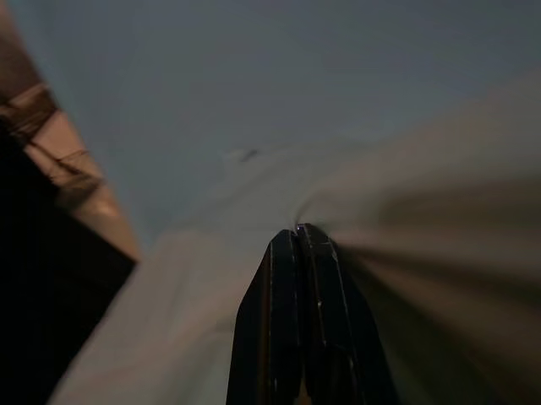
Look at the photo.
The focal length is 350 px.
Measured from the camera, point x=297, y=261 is 0.085 metres away.
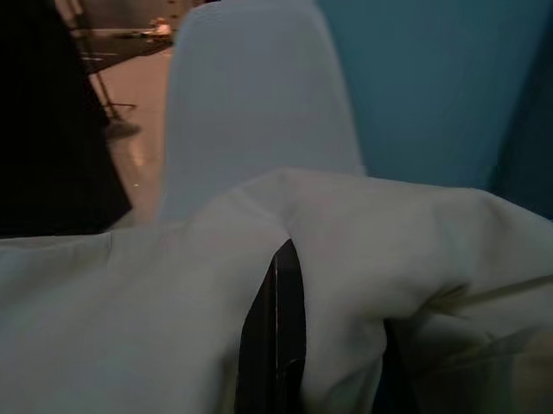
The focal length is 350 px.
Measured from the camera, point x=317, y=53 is 0.499 metres away.
